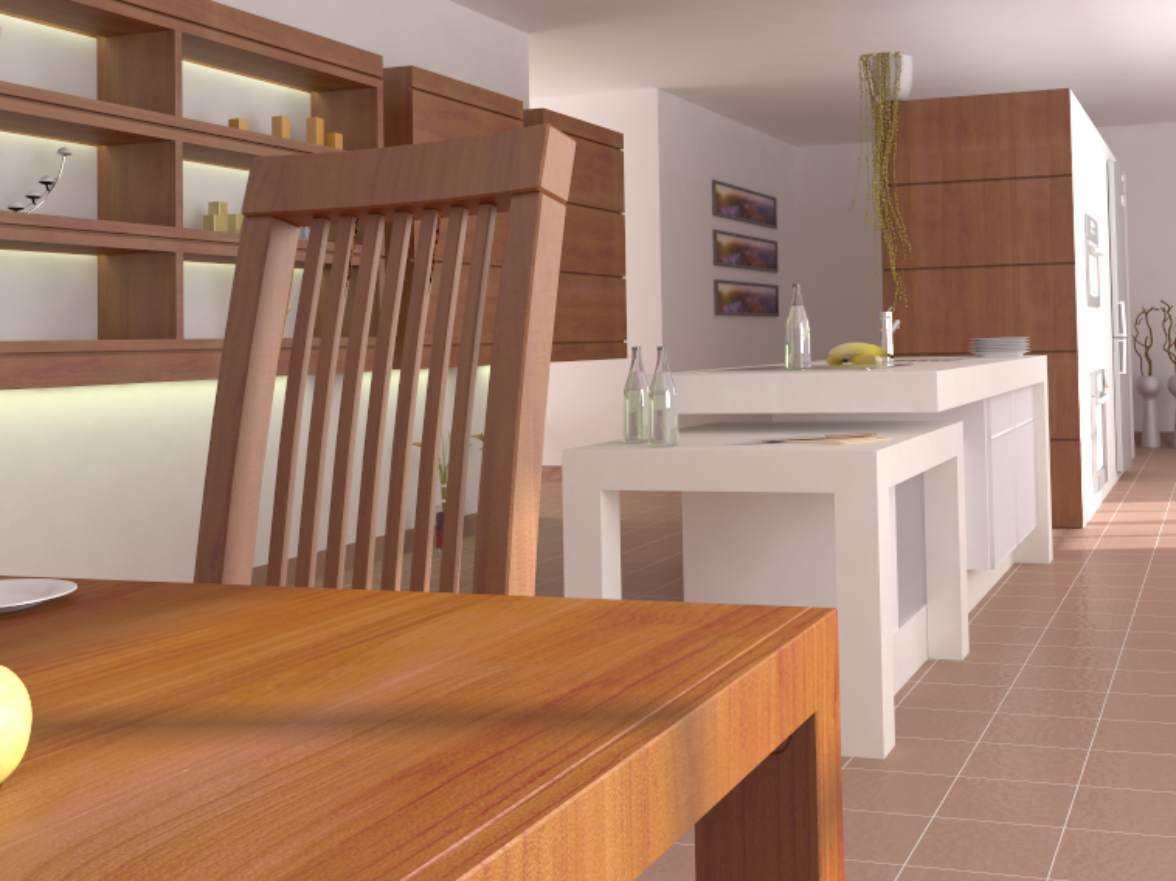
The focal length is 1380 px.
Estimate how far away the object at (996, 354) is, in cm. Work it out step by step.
Edges: (971, 353), (1028, 353)
Real span ≈ 21.7 cm
Span in pixels = 1028 − 971 = 57 px
Depth = focal length × real span / span in pixels = 1380 × 21.7 / 57 = 525.4 cm
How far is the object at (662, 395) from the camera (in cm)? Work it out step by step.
Edges: (662, 345), (664, 445)
Real span ≈ 23.1 cm
Span in pixels = √((664 − 662)² + (445 − 345)²) = 100 px
Depth = focal length × real span / span in pixels = 1380 × 23.1 / 100 = 318.8 cm
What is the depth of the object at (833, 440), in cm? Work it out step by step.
Edges: (763, 442), (889, 437)
Real span ≈ 29.6 cm
Span in pixels = √((889 − 763)² + (442 − 437)²) = 126 px
Depth = focal length × real span / span in pixels = 1380 × 29.6 / 126 = 324.2 cm
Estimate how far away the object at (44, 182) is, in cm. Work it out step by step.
Edges: (71, 152), (17, 213)
Real span ≈ 22.9 cm
Span in pixels = √((71 − 17)² + (213 − 152)²) = 81 px
Depth = focal length × real span / span in pixels = 1380 × 22.9 / 81 = 390.1 cm
